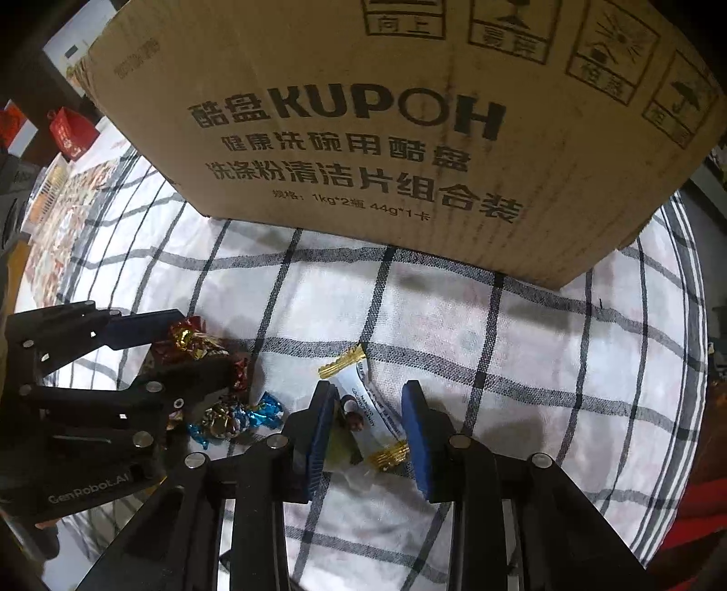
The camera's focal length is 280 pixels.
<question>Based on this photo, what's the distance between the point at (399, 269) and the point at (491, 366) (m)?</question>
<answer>It's about 0.07 metres.</answer>
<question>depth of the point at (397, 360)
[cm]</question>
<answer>I'd estimate 13 centimetres.</answer>
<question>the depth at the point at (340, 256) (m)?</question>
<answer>Close to 0.15 metres.</answer>
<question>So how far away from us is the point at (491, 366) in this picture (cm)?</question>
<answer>Depth: 12 centimetres.</answer>
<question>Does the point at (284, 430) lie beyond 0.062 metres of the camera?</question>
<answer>Yep</answer>
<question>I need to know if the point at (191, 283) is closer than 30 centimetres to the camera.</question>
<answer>Yep</answer>
